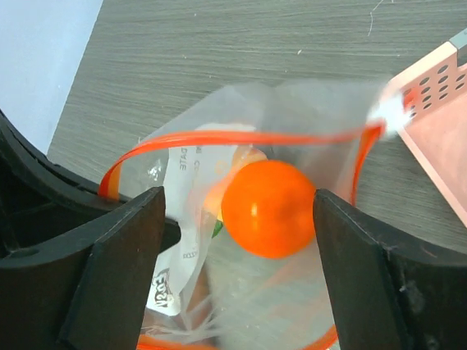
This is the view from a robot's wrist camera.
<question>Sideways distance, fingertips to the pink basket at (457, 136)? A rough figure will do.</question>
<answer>Right 19 centimeters</answer>
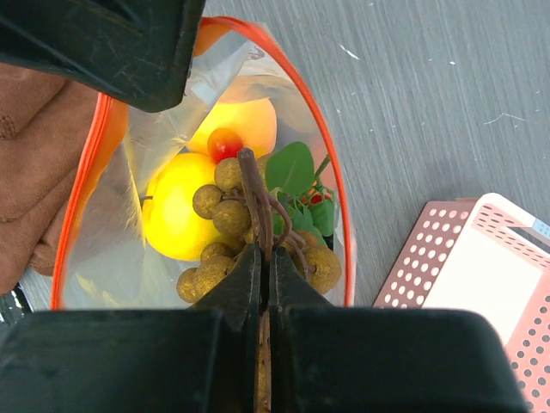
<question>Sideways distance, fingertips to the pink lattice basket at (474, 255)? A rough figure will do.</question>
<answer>Right 24 centimeters</answer>
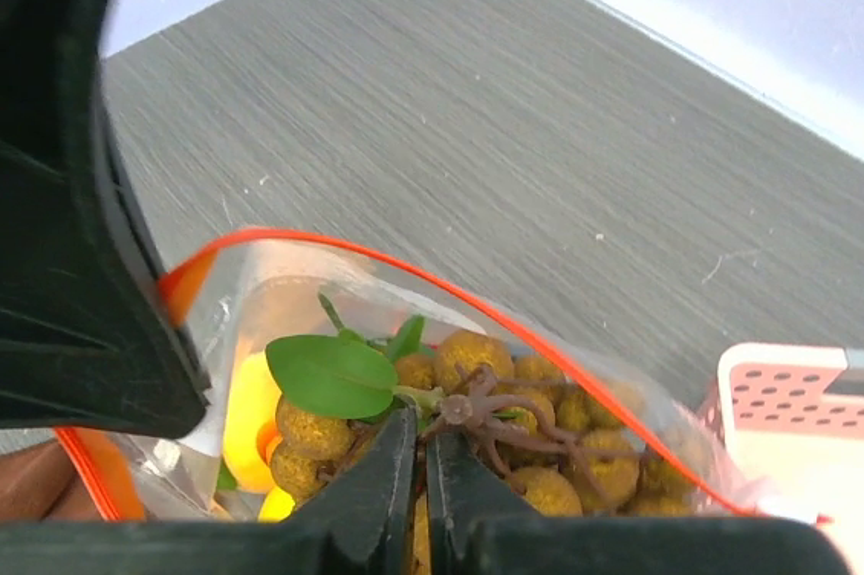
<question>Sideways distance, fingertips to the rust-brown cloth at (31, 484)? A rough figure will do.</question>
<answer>Left 22 centimeters</answer>
